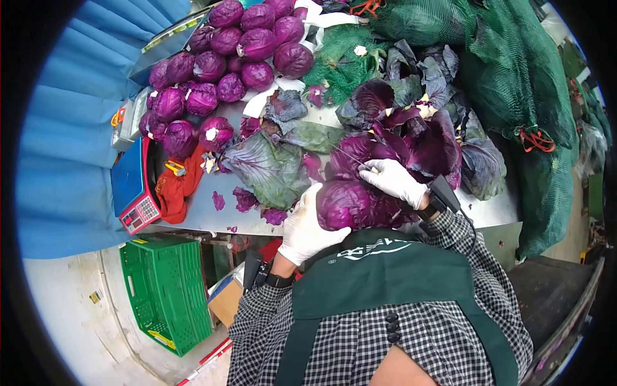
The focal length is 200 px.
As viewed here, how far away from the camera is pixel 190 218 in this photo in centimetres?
52.9

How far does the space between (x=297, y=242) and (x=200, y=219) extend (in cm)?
37.3

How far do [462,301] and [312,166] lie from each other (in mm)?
418

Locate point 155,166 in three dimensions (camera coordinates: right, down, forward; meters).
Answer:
(-0.601, -0.103, 0.539)

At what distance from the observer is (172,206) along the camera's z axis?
50.6cm

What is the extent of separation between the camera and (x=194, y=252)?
2.655ft

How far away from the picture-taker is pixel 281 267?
1.060 feet

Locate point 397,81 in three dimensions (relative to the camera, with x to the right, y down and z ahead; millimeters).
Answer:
(192, -271, 393)

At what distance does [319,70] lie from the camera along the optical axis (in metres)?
0.44

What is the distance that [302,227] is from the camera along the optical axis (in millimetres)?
339

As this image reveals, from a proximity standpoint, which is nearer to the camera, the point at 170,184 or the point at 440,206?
the point at 440,206

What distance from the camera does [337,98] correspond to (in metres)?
0.47

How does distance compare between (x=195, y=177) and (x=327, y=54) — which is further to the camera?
(x=195, y=177)

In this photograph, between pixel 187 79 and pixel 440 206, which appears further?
pixel 187 79

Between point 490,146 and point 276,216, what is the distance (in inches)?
22.26

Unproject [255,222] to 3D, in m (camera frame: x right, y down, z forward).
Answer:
(-0.162, 0.074, 0.494)

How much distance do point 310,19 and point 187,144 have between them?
0.52 metres

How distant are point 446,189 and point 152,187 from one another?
83.5 cm

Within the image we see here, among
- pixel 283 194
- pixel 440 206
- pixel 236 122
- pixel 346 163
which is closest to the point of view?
pixel 440 206

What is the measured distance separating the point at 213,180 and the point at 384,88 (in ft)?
1.70

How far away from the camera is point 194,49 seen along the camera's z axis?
405mm

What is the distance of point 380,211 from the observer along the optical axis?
1.461ft

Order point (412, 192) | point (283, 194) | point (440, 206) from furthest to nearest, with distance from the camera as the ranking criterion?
point (283, 194)
point (412, 192)
point (440, 206)
